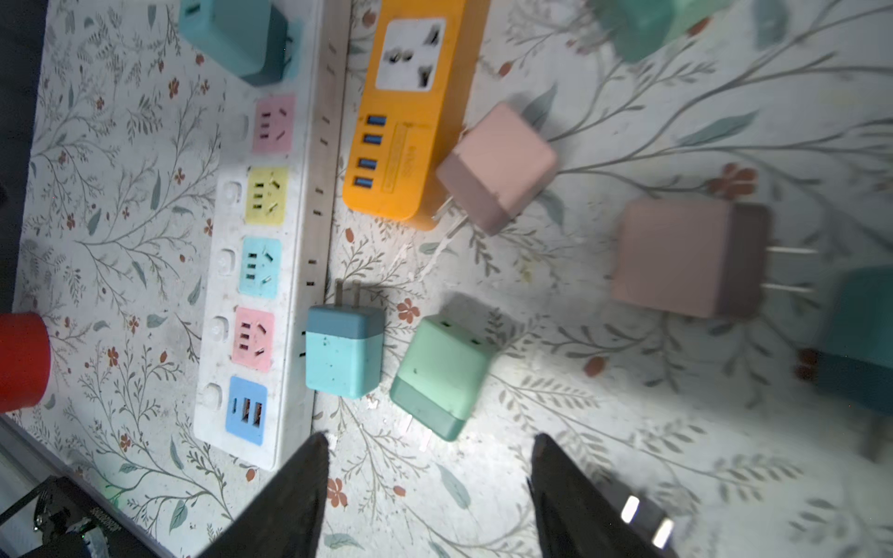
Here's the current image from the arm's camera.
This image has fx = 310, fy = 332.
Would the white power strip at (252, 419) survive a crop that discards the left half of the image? No
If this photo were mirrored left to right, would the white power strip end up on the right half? Yes
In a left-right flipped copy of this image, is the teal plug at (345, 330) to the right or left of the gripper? Right
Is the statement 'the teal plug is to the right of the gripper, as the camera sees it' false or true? False
